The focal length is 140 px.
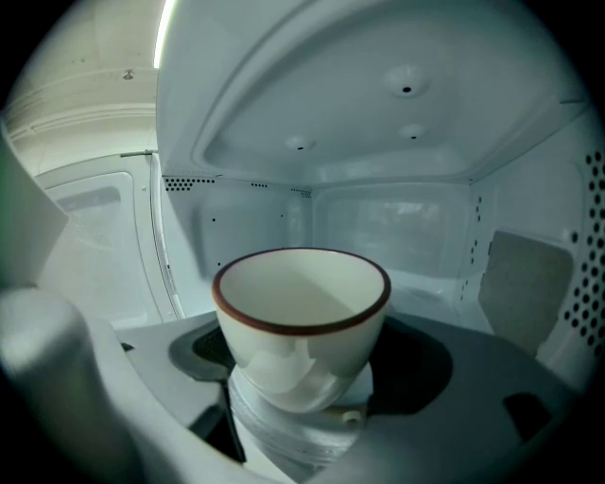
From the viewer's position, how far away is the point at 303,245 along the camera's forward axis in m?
0.302

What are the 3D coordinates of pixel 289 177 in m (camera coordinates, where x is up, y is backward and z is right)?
(0.101, -0.217, -0.020)

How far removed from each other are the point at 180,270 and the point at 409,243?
0.310 metres

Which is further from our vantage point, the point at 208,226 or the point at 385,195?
the point at 385,195

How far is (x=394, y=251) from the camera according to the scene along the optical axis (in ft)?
0.669

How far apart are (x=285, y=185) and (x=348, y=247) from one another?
16.0cm

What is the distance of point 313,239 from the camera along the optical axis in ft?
1.007

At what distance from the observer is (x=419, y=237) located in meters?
0.175

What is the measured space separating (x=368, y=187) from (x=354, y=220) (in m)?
0.061

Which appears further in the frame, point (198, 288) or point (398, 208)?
point (398, 208)

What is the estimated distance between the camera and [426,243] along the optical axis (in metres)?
0.168

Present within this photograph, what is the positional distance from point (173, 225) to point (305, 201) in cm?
22.8

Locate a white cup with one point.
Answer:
(301, 316)

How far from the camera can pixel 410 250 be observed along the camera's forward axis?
7.33 inches

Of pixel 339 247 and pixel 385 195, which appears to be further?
pixel 339 247

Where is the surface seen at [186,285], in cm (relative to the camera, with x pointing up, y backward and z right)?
(-5.5, -14.1, -14.0)

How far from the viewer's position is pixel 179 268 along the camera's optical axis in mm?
134

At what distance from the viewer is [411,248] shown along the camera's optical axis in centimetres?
18.5
